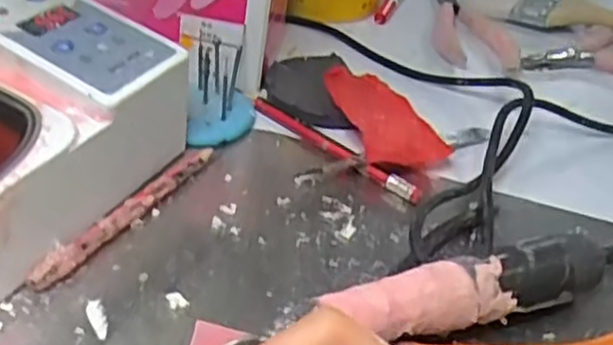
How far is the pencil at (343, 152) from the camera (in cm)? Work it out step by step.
Opposite edges: (254, 101), (420, 199)
Physical span parallel to the image plane: about 10.2 cm
Apparent span = sqrt((420 - 254)^2 + (199 - 101)^2) = 193 px
Focal length: about 720 px
Distance = focal length * physical span / apparent span = 720 * 10.2 / 193 = 38.1 cm
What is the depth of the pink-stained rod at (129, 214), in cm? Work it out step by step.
Opposite edges: (30, 287), (203, 148)
Physical span parallel to the image plane: about 9.8 cm
Apparent span = sqrt((203 - 30)^2 + (287 - 148)^2) = 222 px
Distance = focal length * physical span / apparent span = 720 * 9.8 / 222 = 31.8 cm
